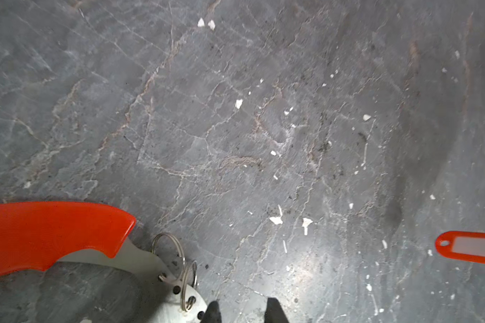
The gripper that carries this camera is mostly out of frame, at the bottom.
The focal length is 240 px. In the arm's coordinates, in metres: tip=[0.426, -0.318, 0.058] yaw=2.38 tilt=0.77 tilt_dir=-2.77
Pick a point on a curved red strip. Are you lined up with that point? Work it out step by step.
Curved red strip: at (16, 237)
Spot straight below the gripper: (212, 294)
Gap right in the picture ≈ -0.087 m
Gap up in the picture ≈ 0.030 m
Picture right, in the arm's axes = (cos(yaw), sin(yaw)) = (cos(2.38), sin(2.38)) = (-0.724, 0.690)
Picture up, in the arm's axes = (-sin(yaw), cos(yaw)) = (-0.690, -0.724)
Move = gap right × picture right + gap up × picture up = -0.087 × (-0.724, 0.690) + 0.030 × (-0.690, -0.724) = (0.042, -0.082) m
New position = tip + move = (0.426, -0.318) + (0.042, -0.082) = (0.468, -0.400) m
Length of the move = √(0.042² + (-0.082)²) = 0.092 m
Lined up (within 0.02 m)? 0.092 ≥ 0.02, so no
